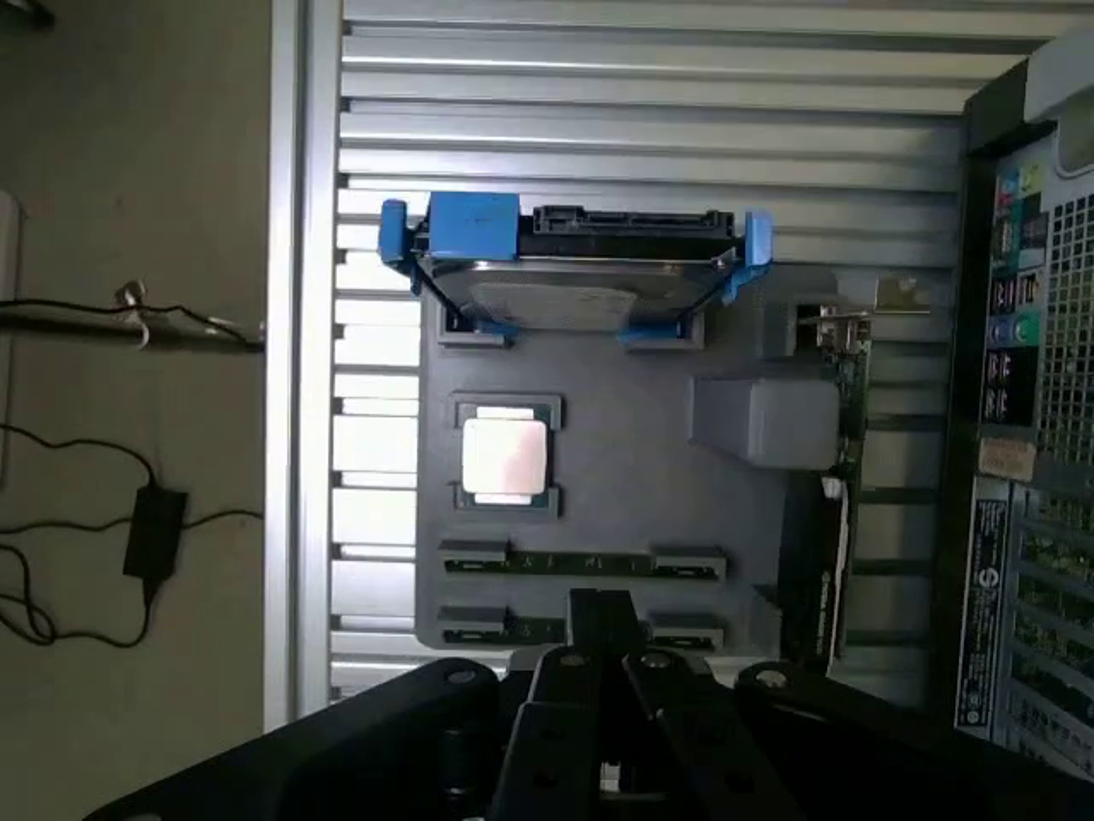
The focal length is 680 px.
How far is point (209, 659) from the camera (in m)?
1.23
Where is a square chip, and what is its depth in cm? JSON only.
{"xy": [508, 457], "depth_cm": 34.0}
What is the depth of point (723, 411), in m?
0.27
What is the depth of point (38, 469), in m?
1.23
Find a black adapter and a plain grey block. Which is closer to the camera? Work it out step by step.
Black adapter: pixel (154, 531), depth ≈ 121.4 cm
Plain grey block: pixel (759, 419), depth ≈ 21.5 cm
Compare the depths: 21.5 < 121.4
Closer to the camera: plain grey block
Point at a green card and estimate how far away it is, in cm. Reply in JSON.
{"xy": [836, 496], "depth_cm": 27.9}
